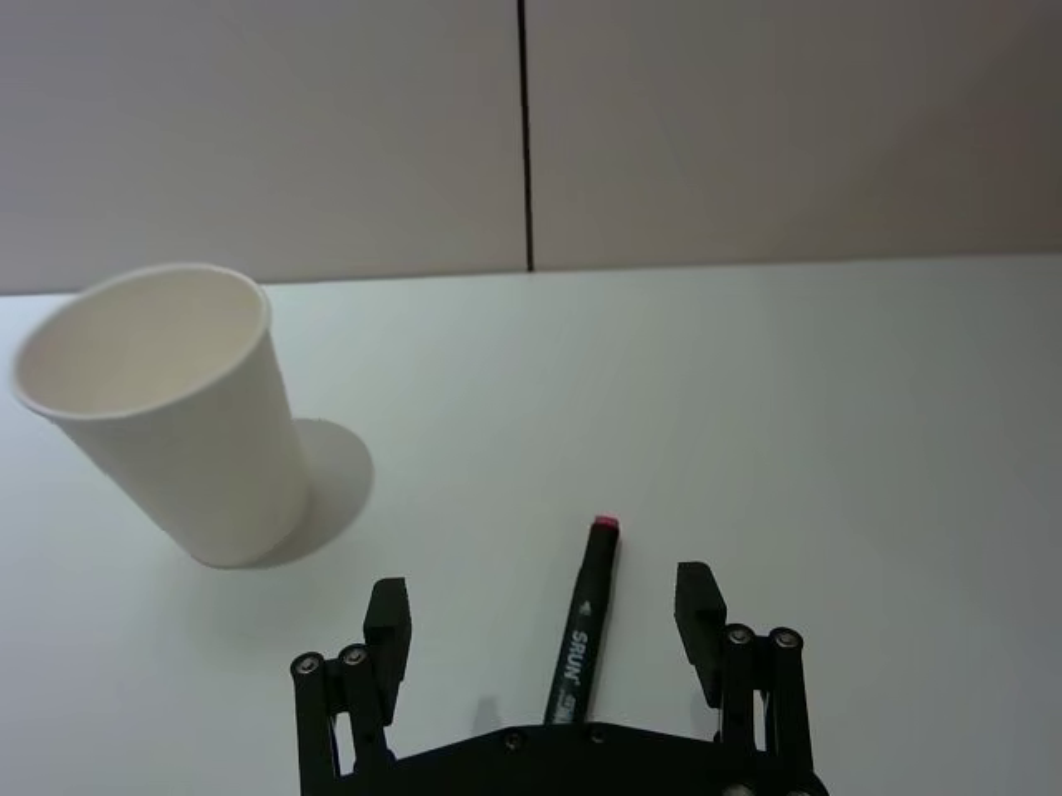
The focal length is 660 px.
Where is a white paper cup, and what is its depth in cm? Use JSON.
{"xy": [176, 413], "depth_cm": 23.0}
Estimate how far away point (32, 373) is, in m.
0.24
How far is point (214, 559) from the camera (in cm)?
30.5
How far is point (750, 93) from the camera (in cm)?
37.6
